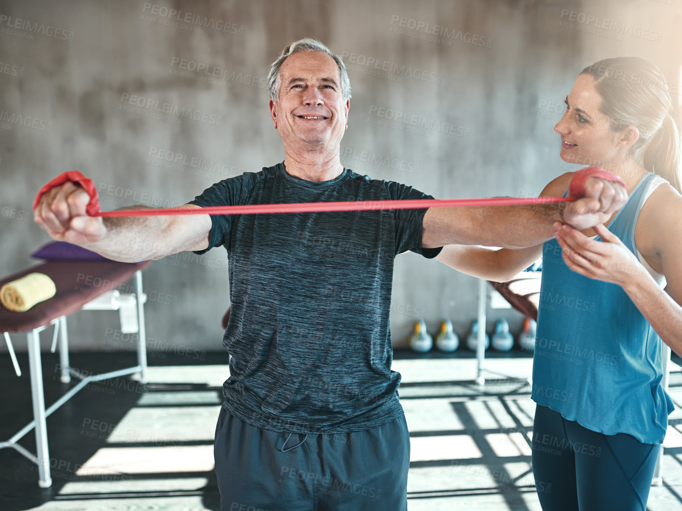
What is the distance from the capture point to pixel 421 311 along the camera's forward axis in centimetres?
418

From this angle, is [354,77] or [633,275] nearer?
[633,275]

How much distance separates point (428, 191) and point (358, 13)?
143cm

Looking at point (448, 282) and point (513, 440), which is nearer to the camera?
point (513, 440)

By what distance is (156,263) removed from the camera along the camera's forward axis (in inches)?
156

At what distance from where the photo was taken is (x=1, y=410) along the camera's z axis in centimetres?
304

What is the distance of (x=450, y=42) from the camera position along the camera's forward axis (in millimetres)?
3874

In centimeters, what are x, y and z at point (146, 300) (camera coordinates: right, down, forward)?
(-149, 34, 399)

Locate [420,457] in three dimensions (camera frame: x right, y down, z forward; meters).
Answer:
(0.40, 1.01, 2.58)

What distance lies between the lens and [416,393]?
3310 mm

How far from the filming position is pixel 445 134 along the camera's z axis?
157 inches

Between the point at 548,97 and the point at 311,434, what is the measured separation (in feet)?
12.1

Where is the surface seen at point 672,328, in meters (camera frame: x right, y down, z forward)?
(0.66, 0.14, 1.01)

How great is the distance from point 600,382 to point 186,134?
3.40m

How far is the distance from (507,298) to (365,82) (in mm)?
2110

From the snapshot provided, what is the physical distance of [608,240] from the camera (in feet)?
3.32

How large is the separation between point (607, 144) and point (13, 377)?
3.84 metres

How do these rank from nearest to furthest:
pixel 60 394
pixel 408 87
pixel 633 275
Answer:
1. pixel 633 275
2. pixel 60 394
3. pixel 408 87

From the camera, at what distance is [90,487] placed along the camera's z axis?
92.2 inches

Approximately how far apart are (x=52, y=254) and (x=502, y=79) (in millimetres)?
3367

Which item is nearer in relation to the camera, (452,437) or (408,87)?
(452,437)

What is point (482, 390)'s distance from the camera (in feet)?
11.0

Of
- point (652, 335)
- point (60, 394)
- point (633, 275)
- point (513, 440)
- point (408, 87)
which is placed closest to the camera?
point (633, 275)
